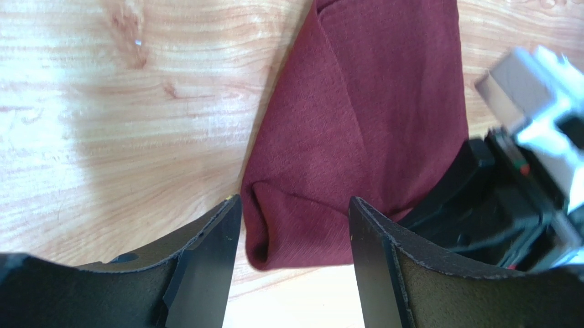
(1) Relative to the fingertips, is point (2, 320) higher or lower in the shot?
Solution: lower
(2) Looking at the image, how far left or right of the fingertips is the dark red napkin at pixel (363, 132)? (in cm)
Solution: right: 5.3 cm
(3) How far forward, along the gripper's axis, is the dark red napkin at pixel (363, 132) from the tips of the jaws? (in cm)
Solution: 9.0 cm
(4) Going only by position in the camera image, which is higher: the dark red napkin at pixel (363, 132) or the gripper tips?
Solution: the dark red napkin at pixel (363, 132)
